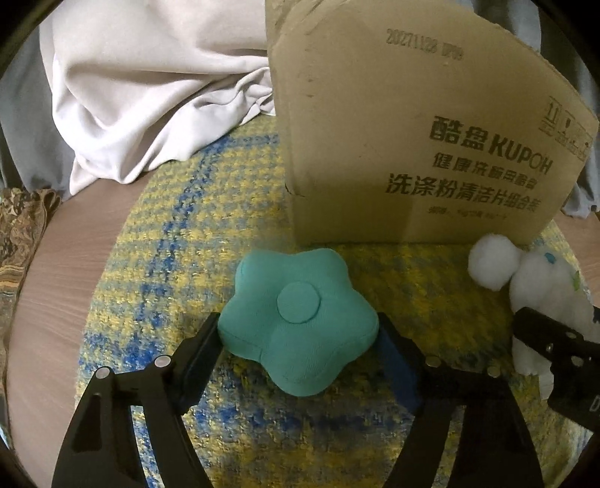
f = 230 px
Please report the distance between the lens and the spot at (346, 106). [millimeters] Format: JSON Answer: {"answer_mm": 76}
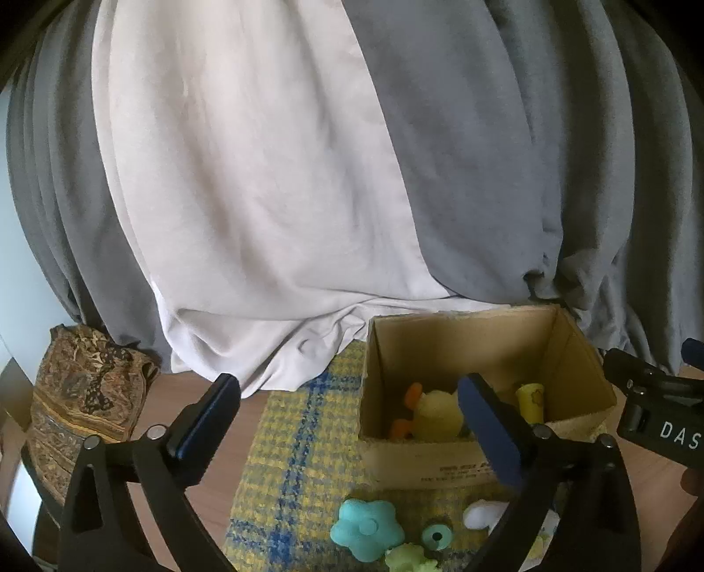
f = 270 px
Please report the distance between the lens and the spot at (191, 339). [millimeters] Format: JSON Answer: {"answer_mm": 354}
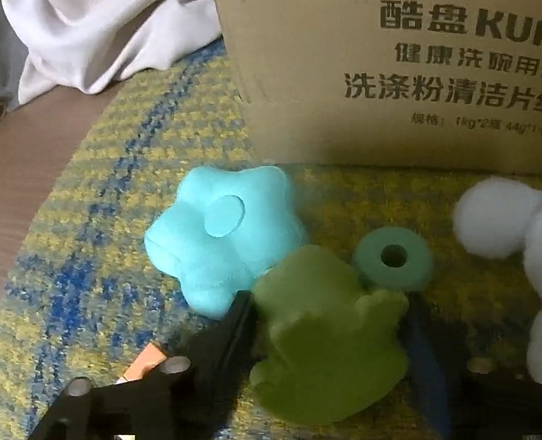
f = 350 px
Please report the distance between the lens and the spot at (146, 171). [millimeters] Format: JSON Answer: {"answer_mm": 224}
